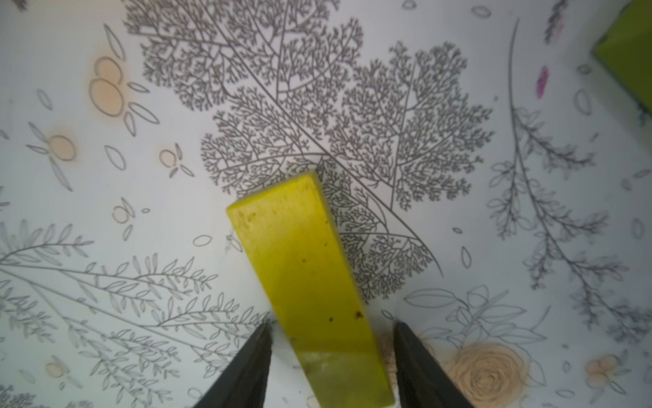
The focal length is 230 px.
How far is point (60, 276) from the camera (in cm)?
8.9
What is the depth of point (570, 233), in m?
0.084
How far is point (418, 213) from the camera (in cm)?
8.2
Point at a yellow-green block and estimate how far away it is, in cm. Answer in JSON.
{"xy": [310, 282], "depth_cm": 7.4}
